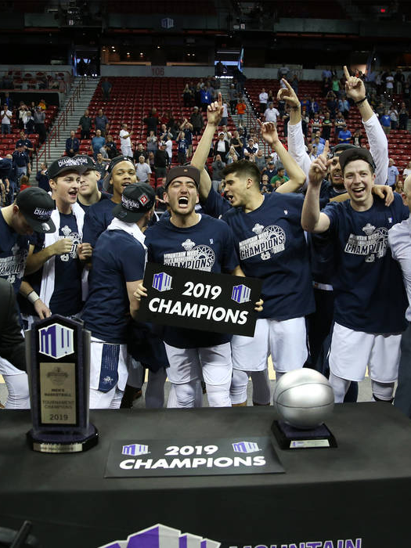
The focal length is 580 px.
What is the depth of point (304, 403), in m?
2.146
